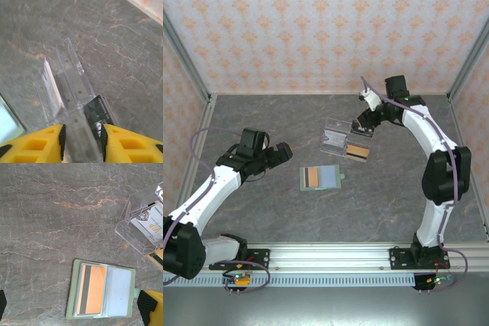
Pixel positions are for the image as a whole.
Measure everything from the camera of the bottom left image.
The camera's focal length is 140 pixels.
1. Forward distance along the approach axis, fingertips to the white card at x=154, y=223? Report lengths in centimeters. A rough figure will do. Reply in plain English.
Moving straight along its axis, the tool tip reaches the level of the white card at x=154, y=223 after 20 centimeters.
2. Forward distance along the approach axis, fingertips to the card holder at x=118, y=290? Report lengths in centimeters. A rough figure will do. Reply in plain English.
Moving straight along its axis, the tool tip reaches the level of the card holder at x=118, y=290 after 14 centimeters.
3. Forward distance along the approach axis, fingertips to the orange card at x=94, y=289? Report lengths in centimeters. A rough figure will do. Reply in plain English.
Moving straight along its axis, the tool tip reaches the level of the orange card at x=94, y=289 after 12 centimeters.
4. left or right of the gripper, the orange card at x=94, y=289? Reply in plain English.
Measured against the claw, the orange card at x=94, y=289 lies right.
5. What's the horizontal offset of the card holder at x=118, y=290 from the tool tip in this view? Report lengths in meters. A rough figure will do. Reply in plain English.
Taken left-right from the claw, the card holder at x=118, y=290 is located 0.10 meters to the right.
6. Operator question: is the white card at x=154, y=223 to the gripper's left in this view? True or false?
false
